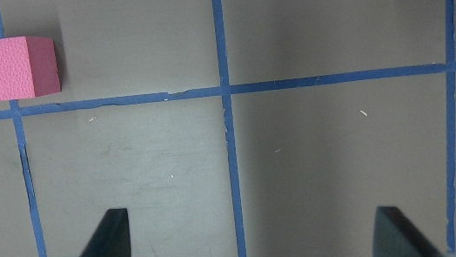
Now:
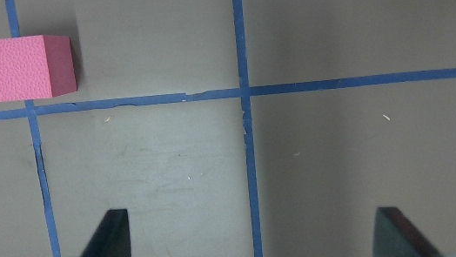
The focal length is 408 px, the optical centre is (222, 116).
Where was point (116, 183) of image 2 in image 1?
[100, 182]
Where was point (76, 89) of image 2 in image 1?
[59, 89]
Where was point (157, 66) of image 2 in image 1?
[139, 66]
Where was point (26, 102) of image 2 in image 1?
[11, 103]
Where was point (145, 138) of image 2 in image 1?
[129, 137]
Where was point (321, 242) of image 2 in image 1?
[303, 237]
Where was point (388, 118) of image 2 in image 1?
[366, 113]
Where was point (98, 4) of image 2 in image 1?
[81, 6]
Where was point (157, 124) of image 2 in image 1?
[140, 123]
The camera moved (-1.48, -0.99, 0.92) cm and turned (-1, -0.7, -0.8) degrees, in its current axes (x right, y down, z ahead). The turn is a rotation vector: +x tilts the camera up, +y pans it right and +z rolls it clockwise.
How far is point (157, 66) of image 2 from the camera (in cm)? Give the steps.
Match in image 1: (139, 66)
Lens distortion: small
With the camera's turn undone = (139, 66) rotated by (1, 0.7, 0.8) degrees = (145, 58)
Disparity in x = 145 - 157 = -12 px
Pixels from centre = 145 - 222 = -77 px
Depth = (focal length · move right - pixels from centre · move ahead) / disparity = (408 · (-1.48) - (-77) · 0.92) / (-12) = (-603.84 - (-70.84)) / (-12) = -533 / (-12) = 44.4 cm
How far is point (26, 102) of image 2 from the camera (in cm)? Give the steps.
Match in image 1: (11, 103)
Lens distortion: small
With the camera's turn undone = (11, 103) rotated by (1, 0.7, 0.8) degrees = (17, 93)
Disparity in x = 17 - 26 = -9 px, too small to triangulate
Estimated depth ≈ 45.0 cm
